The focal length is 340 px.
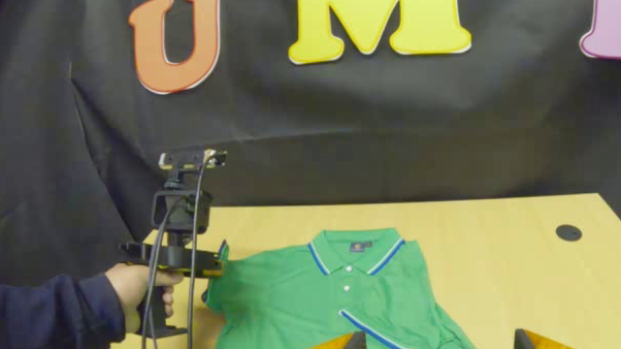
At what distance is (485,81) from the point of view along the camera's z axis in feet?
1.77

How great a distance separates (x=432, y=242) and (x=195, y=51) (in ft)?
2.30

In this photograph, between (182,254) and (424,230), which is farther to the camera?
(424,230)

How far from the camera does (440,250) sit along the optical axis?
1.800 ft

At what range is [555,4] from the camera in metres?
0.41

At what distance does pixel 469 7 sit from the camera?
0.48 m

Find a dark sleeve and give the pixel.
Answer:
(48, 325)

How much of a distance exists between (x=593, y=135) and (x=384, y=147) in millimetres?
459

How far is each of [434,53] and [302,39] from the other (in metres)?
0.26

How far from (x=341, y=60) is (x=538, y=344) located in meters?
0.62

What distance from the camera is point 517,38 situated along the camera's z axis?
0.48m

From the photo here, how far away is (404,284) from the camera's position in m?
0.49

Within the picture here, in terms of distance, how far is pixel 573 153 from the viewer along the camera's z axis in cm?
54.0

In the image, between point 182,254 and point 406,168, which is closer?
point 182,254

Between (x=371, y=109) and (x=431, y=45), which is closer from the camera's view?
(x=431, y=45)

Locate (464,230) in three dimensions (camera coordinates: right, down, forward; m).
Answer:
(0.296, 0.125, 0.585)

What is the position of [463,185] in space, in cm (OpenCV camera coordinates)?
(33.2, 2.5, 66.7)

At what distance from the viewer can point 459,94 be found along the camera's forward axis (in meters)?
0.57
